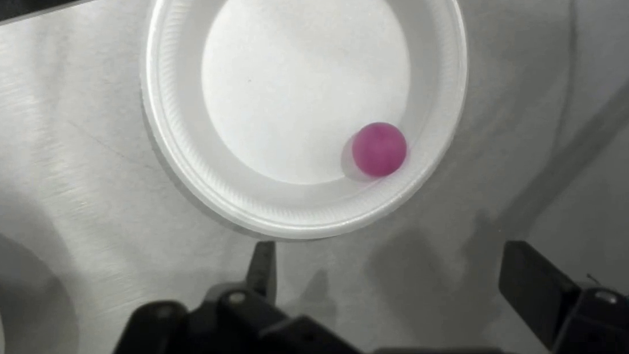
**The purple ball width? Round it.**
4 cm

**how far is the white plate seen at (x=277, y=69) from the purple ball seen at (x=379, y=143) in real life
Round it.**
9 cm

